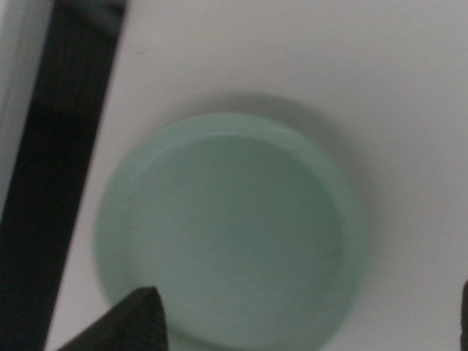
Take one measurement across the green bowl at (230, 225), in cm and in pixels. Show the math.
Actual span ≈ 18.7 cm
Edge pixels: (138, 147), (327, 339)
Span in pixels = sqrt((327 - 138)^2 + (339 - 147)^2) = 269 px
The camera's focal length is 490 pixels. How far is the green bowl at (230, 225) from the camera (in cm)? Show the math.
Depth = focal length * actual span / span in pixels = 490 * 18.7 / 269 = 34.1 cm
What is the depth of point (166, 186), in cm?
34.9
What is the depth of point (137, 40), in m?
0.360
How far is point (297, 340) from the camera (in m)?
0.340
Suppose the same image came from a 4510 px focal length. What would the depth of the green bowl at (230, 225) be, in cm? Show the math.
Depth = focal length * actual span / span in pixels = 4510 * 18.7 / 269 = 313.5 cm
